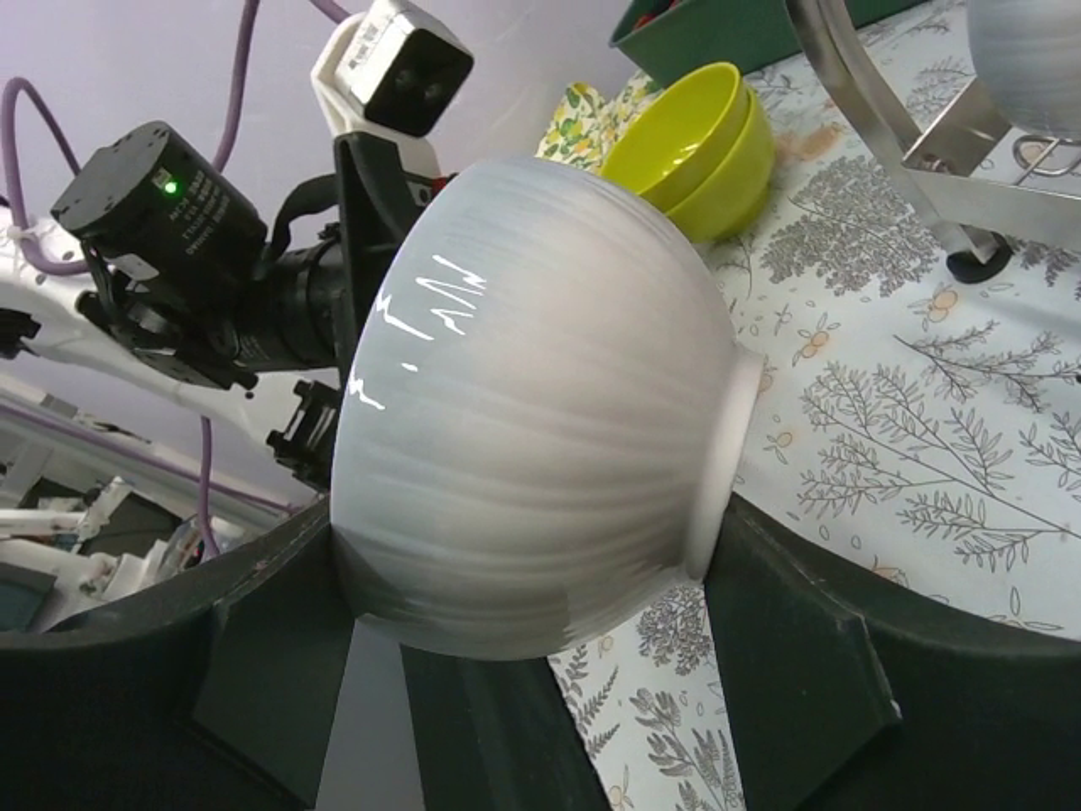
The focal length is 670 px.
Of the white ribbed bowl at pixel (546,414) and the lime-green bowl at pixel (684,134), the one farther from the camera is the lime-green bowl.
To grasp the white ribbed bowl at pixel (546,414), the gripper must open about 73mm.
